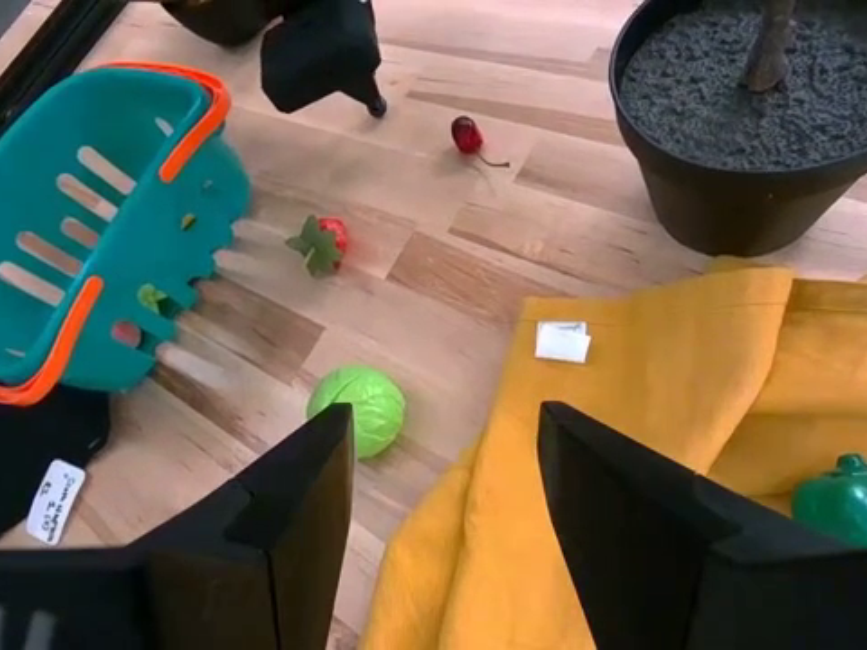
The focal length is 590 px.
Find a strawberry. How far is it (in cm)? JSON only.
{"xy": [324, 239], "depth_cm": 36.4}
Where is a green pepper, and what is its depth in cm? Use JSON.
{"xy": [866, 501], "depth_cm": 21.2}
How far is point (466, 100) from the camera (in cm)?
41.2
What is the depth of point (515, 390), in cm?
29.8
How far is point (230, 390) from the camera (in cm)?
38.0
